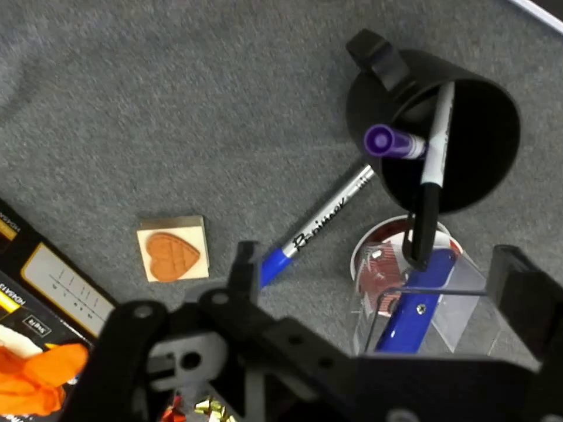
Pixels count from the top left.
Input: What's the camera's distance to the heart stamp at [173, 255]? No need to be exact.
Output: About 36 centimetres from the camera.
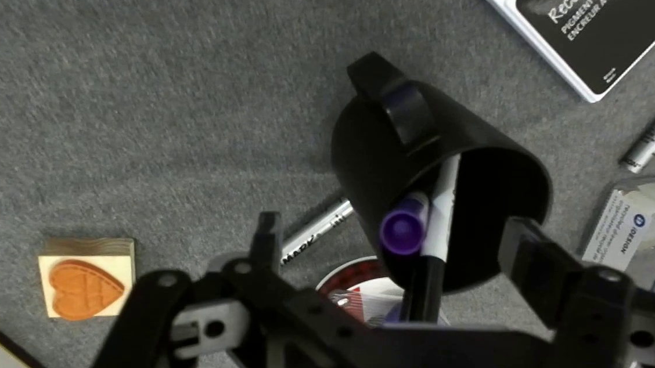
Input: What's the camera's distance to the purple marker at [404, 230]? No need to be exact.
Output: About 18 centimetres from the camera.
